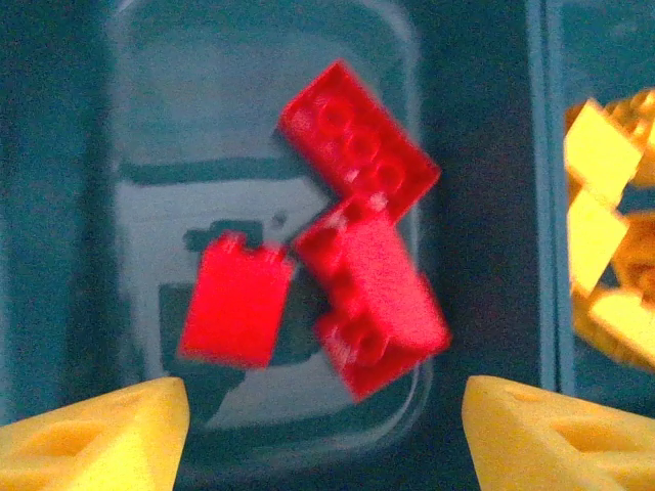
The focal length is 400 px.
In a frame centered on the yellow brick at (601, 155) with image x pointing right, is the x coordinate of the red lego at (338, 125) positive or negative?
negative
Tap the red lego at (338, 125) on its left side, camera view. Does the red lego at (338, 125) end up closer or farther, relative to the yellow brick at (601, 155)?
closer
